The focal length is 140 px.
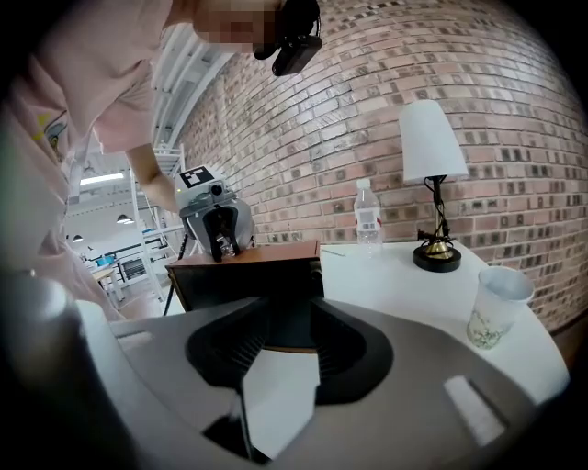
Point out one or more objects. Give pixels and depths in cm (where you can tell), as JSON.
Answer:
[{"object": "lamp", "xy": [431, 166]}, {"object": "plastic bottle", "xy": [368, 218], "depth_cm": 30.6}, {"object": "paper cup", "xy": [493, 307]}, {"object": "box", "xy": [276, 291]}]

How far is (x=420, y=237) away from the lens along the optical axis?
0.274 metres

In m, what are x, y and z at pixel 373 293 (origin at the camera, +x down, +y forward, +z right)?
(0.114, 0.232, 0.149)

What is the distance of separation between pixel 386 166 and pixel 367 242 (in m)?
0.295

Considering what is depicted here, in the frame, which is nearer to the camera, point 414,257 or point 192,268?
point 192,268

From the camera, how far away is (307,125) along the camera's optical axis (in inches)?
19.51

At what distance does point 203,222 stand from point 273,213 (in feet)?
1.819

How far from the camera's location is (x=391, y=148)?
368 mm

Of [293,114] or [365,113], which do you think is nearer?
[365,113]

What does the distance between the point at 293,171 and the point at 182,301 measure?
0.606 metres

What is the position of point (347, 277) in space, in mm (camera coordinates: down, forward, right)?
(107, 313, 126)

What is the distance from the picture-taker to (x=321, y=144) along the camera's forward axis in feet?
1.632

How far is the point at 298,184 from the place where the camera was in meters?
0.607

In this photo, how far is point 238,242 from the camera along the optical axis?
0.567 feet

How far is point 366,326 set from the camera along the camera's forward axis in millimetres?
55

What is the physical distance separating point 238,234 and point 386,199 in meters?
0.485

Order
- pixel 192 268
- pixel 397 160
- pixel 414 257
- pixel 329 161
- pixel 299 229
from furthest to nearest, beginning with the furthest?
pixel 299 229, pixel 329 161, pixel 397 160, pixel 414 257, pixel 192 268

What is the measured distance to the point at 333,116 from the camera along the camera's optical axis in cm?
43.0
